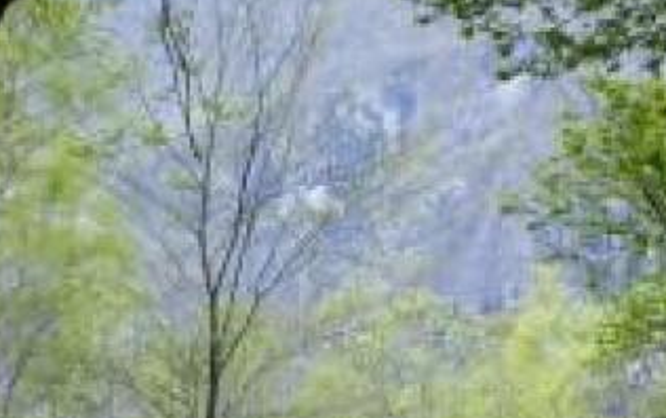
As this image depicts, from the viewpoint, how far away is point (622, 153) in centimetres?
1775

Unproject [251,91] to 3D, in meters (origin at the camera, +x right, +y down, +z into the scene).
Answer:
(-1.33, -1.91, 25.60)

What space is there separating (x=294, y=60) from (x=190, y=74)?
3.16 metres

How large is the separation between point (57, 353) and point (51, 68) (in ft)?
19.8

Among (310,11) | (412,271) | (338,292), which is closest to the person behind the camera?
(310,11)

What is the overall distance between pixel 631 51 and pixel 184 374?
52.0 feet

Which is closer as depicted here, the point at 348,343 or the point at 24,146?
the point at 24,146

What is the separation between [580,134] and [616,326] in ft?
8.59

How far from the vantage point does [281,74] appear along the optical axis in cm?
2691

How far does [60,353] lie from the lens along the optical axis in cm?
3301

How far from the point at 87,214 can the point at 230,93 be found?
37.1ft

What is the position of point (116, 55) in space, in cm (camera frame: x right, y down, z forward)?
(-463, -327, 3356)

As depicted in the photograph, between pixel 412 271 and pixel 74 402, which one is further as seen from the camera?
pixel 412 271

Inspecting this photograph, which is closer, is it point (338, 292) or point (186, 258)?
point (186, 258)

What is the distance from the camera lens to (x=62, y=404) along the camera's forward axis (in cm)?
3578

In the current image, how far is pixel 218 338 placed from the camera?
940 inches

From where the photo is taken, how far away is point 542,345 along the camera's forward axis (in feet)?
188

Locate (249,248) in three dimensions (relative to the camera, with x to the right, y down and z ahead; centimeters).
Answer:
(-142, 66, 2648)

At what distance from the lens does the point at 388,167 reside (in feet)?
99.1

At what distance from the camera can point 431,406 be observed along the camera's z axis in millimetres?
49590

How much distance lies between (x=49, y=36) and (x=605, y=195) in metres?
16.2

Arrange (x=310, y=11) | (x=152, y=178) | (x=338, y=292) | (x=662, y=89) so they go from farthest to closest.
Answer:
(x=338, y=292) → (x=152, y=178) → (x=310, y=11) → (x=662, y=89)

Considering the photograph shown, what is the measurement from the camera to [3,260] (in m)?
33.5
